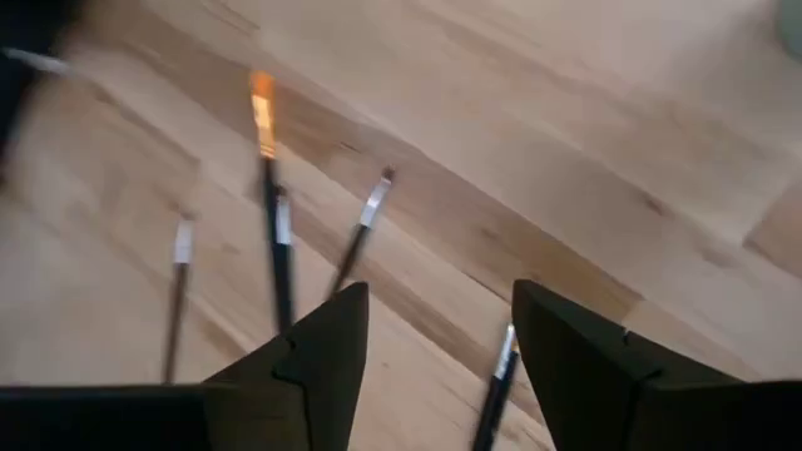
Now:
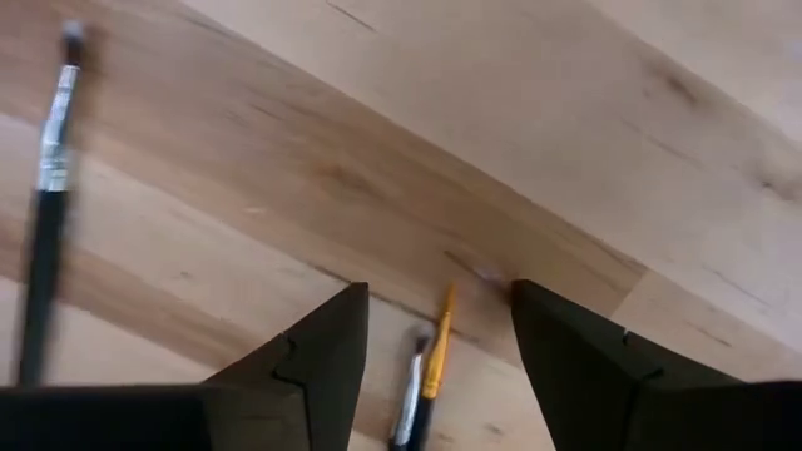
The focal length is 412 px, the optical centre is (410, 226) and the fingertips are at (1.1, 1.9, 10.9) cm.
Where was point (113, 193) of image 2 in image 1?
[388, 232]
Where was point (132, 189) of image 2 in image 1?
[397, 232]
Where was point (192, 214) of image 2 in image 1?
[418, 245]
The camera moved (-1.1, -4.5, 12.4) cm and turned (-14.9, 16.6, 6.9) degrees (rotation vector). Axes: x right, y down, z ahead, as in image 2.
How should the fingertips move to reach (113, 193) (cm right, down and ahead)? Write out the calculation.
Same point in image 1: (388, 232)
Lens distortion: small
Without the rotation = (388, 232) rotated by (14.9, -16.6, -6.9) degrees = (254, 130)
Shift in x = 254 - 113 = 141 px
Pixels from centre = 254 - 410 = -156 px
Depth = (focal length * move right - pixels from centre * move ahead) / shift = (412 * (-1.1) - (-156) * 12.4) / 141 = (-453.2 - (-1934.4)) / 141 = 1481.2 / 141 = 10.5 cm
Right of the camera = (x - centre x) * depth / focal length = (113 - 410) * 10.5 / 412 = -7.6 cm
Down from the camera = (y - centre y) * depth / focal length = (193 - 226) * 10.5 / 412 = -0.8 cm
Offset = (right, down, depth) - fingertips = (-7.6, -0.8, 10.5) - (1.1, 1.9, 10.9) = (-8.7, -2.7, -0.4) cm
If I closed now, would that point be between the fingertips? no
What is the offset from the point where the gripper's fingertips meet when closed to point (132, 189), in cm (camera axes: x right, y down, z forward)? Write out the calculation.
Same point in image 1: (397, 232)
Lens distortion: small
Without the rotation = (397, 232) rotated by (14.9, -16.6, -6.9) degrees = (264, 129)
Shift in x = 264 - 132 = 132 px
Pixels from centre = 264 - 410 = -146 px
Depth = (focal length * move right - pixels from centre * move ahead) / shift = (412 * (-1.1) - (-146) * 12.4) / 132 = (-453.2 - (-1810.4)) / 132 = 1357.2 / 132 = 10.3 cm
Right of the camera ~ -7.1 cm
Down from the camera ~ -0.9 cm
Offset = (right, down, depth) - fingertips = (-7.1, -0.9, 10.3) - (1.1, 1.9, 10.9) = (-8.2, -2.8, -0.6) cm
If I closed now, would that point be between the fingertips? no
